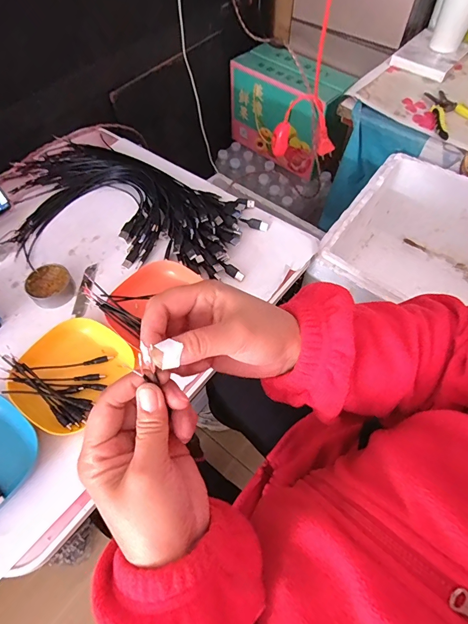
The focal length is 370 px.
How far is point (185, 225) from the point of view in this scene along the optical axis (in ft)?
1.927

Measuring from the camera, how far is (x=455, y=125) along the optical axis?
28.70 inches

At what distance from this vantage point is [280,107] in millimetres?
997

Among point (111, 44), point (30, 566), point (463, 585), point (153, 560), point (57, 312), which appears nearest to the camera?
point (463, 585)

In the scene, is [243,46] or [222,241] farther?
[243,46]

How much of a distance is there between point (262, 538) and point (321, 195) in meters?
1.039

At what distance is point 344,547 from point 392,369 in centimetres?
14.7

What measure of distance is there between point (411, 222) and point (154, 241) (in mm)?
577

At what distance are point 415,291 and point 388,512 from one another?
26.90 inches

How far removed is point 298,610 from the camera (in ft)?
0.754

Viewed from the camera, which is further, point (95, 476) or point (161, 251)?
point (161, 251)

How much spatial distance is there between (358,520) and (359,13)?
3.532 ft

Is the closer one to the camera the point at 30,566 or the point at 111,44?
the point at 30,566

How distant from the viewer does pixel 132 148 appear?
72.1 centimetres

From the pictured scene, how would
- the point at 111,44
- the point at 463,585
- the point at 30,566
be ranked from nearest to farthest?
the point at 463,585, the point at 30,566, the point at 111,44

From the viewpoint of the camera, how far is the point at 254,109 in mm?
1059

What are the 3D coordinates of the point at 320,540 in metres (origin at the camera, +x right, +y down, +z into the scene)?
(0.060, 0.158, 0.252)

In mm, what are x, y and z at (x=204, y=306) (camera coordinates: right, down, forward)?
(-22, -4, 267)

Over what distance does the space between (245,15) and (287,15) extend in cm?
16.9

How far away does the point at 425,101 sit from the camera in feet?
2.538

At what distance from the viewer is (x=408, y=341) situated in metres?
0.316

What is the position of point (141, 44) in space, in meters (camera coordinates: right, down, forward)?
(-0.194, -0.563, 0.771)

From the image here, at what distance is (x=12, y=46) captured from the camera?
649mm
